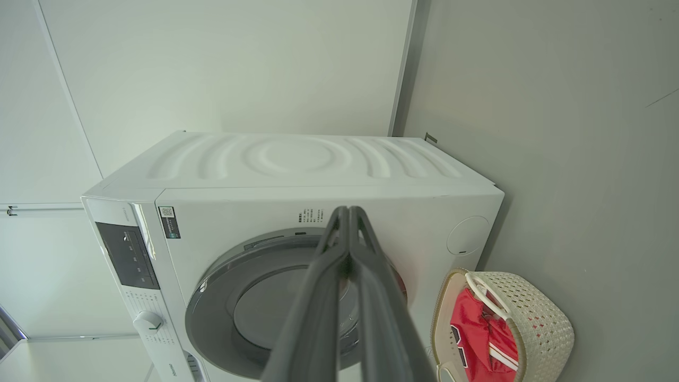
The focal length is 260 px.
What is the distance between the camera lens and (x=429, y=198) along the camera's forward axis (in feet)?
1.568

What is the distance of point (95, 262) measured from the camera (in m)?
1.040

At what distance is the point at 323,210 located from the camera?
1.548ft

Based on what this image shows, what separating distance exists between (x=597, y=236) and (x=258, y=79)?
937 mm

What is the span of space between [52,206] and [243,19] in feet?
3.168

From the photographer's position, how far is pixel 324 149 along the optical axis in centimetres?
67.7

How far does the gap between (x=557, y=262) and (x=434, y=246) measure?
0.211 meters

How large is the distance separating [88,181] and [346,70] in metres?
0.987

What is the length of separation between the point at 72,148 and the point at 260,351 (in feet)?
3.016

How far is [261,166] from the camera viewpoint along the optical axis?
0.563 meters

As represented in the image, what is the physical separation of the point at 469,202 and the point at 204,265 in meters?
0.509

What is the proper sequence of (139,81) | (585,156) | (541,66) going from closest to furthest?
(585,156)
(541,66)
(139,81)

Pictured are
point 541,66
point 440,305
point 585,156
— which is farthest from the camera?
point 440,305

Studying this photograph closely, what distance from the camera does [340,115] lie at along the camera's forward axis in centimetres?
93.3

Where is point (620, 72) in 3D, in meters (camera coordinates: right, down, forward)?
(0.402, -0.196, 0.339)

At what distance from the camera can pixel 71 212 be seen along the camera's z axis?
0.930m

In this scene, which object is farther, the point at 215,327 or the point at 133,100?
the point at 133,100

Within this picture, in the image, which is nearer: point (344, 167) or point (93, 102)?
point (344, 167)

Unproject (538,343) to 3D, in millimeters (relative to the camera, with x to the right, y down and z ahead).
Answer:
(306, 201, 380)

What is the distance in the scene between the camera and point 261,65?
32.56 inches

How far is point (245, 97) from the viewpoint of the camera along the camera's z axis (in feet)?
2.853

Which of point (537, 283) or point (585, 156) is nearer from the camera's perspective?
point (585, 156)

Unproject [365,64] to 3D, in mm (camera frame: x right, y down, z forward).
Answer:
(92, -487, 856)
